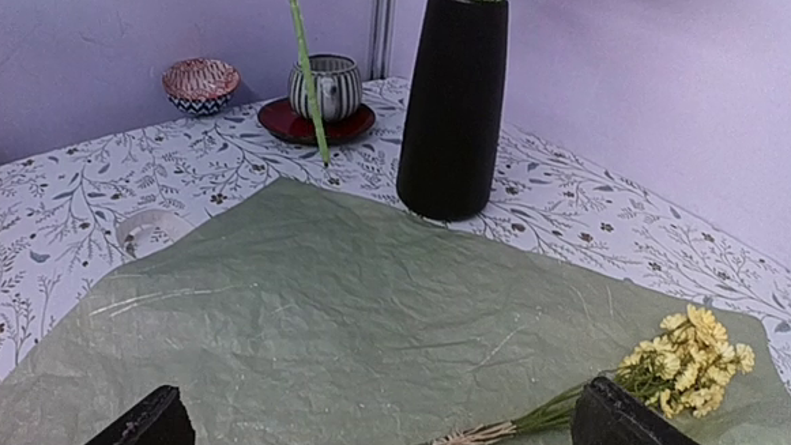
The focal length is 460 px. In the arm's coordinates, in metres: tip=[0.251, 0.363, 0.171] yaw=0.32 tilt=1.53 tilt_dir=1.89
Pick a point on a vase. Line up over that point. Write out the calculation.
Vase: pixel (452, 105)
Where the gripper would land: below the picture
Offset right in the picture ≈ 0.068 m
Offset up in the picture ≈ 0.323 m
Picture right, in the arm's axes = (cos(yaw), sin(yaw)) = (cos(0.32), sin(0.32)) = (0.949, 0.315)
Picture up, in the arm's axes = (-sin(yaw), cos(yaw)) = (-0.315, 0.949)
Move = offset right × picture right + offset up × picture up = 0.068 × (0.949, 0.315) + 0.323 × (-0.315, 0.949) = (-0.037, 0.328) m
Goal = tip + move = (0.251, 0.363) + (-0.037, 0.328) = (0.214, 0.691) m
Distance to move = √((-0.037)² + 0.328²) = 0.330 m
Already lined up (within 0.02 m)? 0.330 ≥ 0.02, so no
